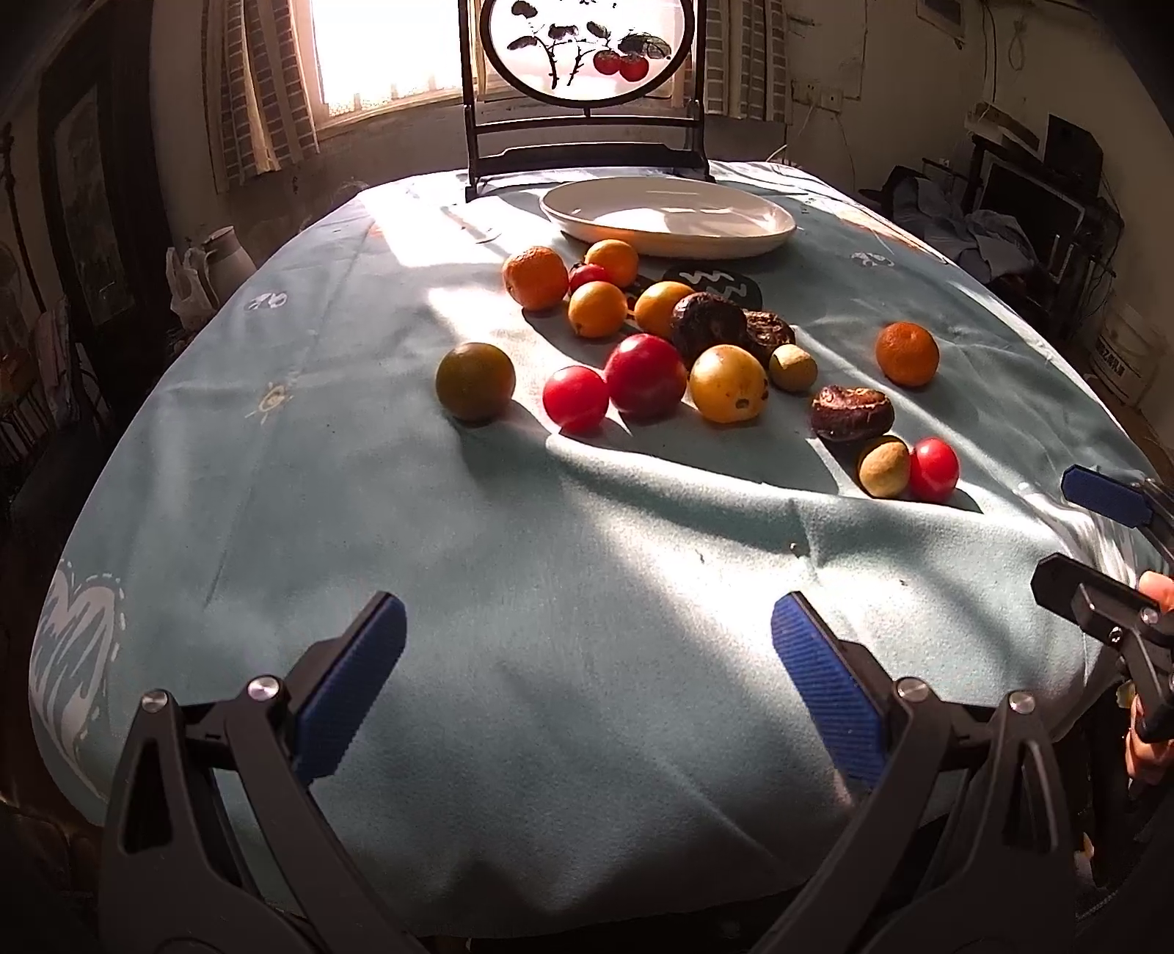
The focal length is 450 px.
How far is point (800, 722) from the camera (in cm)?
10.4
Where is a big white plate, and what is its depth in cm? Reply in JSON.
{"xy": [668, 217], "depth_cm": 43.4}
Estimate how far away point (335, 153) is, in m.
0.912
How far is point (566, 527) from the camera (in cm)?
17.3
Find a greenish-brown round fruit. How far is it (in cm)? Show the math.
Location: (476, 382)
Opposite edges: (463, 424), (485, 342)
Apparent size = √((485 - 463)² + (424 - 342)²) = 85 px
Physical size ≈ 4.0 cm
Depth = focal length × physical size / apparent size = 450 × 4.0 / 85 = 21.2 cm
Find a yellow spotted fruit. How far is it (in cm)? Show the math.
Location: (727, 384)
Opposite edges: (727, 344), (727, 425)
Apparent size = 425 - 344 = 81 px
Physical size ≈ 3.8 cm
Depth = focal length × physical size / apparent size = 450 × 3.8 / 81 = 21.1 cm
